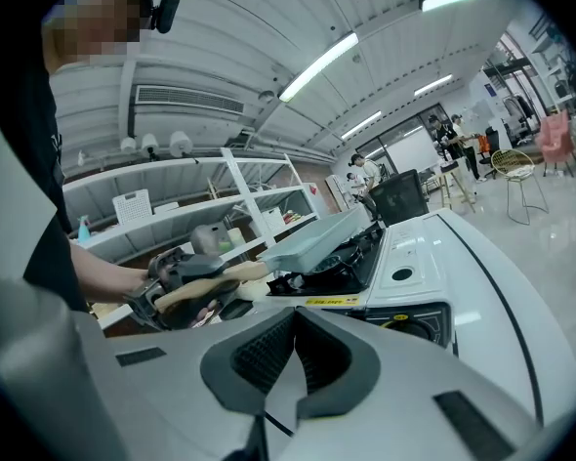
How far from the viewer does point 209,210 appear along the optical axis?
1133mm

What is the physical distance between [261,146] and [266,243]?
2025 millimetres

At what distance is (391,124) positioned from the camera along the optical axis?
11.568 ft

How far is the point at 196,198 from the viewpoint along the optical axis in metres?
1.599

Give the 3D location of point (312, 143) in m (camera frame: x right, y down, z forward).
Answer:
(0.645, -2.354, 3.593)

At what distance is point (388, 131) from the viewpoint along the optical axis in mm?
3661

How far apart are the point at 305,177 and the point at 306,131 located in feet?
3.749

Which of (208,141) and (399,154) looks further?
(399,154)

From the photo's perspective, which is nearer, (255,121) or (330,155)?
(255,121)

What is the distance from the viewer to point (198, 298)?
169 millimetres

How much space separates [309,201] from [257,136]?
1.392m

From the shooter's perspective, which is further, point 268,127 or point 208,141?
point 268,127

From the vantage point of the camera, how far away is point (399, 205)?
1.209 meters

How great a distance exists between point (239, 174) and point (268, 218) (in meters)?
0.518

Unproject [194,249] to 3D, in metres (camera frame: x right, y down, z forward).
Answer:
(-0.718, 0.144, 1.037)

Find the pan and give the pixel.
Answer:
(321, 234)

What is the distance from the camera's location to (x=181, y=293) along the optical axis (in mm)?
151

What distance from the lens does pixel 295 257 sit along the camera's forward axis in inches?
8.07
